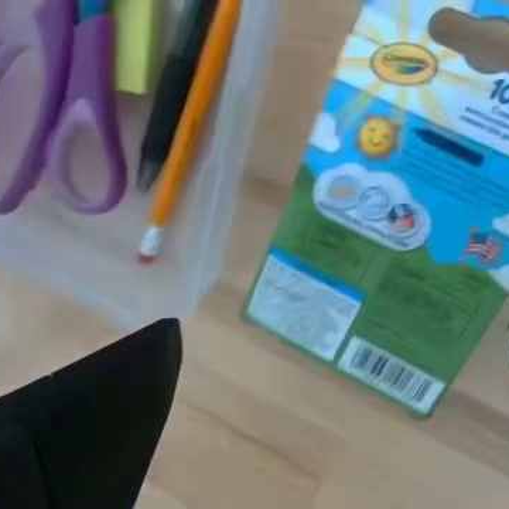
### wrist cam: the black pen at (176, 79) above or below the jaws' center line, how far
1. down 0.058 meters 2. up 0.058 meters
2. up 0.058 meters

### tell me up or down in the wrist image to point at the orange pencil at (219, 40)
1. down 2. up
2. up

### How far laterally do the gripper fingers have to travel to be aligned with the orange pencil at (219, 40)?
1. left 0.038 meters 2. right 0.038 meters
1. left 0.038 meters

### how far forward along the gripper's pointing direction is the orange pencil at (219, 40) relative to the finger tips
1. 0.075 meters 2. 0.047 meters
1. 0.075 meters

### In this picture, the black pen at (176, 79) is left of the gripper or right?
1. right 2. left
2. left

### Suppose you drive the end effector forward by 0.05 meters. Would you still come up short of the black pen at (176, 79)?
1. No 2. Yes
2. Yes

